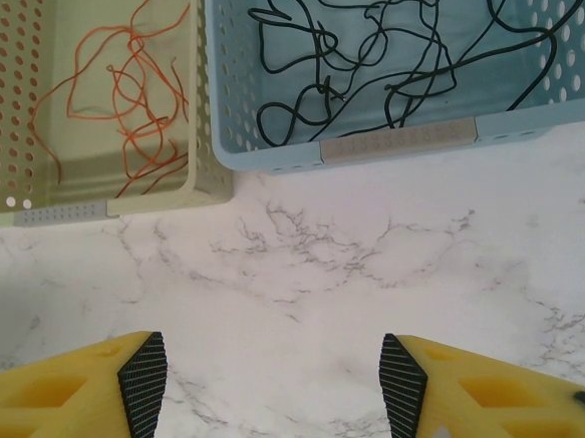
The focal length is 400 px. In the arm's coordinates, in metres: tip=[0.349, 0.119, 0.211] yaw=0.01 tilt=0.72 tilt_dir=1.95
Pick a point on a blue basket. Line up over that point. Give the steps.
Blue basket: pixel (401, 143)
Where the gripper would land: (358, 306)
Offset right in the picture: about 0.034 m
Offset up in the picture: about 0.087 m
Picture right, in the arm's axes = (cos(yaw), sin(yaw)) = (cos(0.01), sin(0.01)) = (1.000, 0.010)
Picture up, in the arm's axes = (-sin(yaw), cos(yaw)) = (-0.010, 1.000)
Move = offset right * picture right + offset up * picture up = 0.034 * (1.000, 0.010) + 0.087 * (-0.010, 1.000) = (0.033, 0.087) m
New position = tip + move = (0.349, 0.119) + (0.033, 0.087) = (0.382, 0.206) m
Length of the move = sqrt(0.033^2 + 0.087^2) = 0.093 m
Lined up before moving (within 0.02 m)? 0.093 >= 0.02, so no
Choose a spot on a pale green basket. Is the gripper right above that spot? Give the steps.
Pale green basket: pixel (100, 207)
Where the gripper would land: (358, 306)
Offset right in the picture: about -0.154 m
Offset up in the picture: about 0.063 m
Picture right, in the arm's axes = (cos(yaw), sin(yaw)) = (cos(0.01), sin(0.01)) = (1.000, 0.010)
Picture up, in the arm's axes = (-sin(yaw), cos(yaw)) = (-0.010, 1.000)
Move = offset right * picture right + offset up * picture up = -0.154 * (1.000, 0.010) + 0.063 * (-0.010, 1.000) = (-0.155, 0.061) m
New position = tip + move = (0.349, 0.119) + (-0.155, 0.061) = (0.194, 0.180) m
Length of the move = sqrt((-0.155)^2 + 0.061^2) = 0.167 m
Lined up (within 0.02 m)? 0.167 >= 0.02, so no
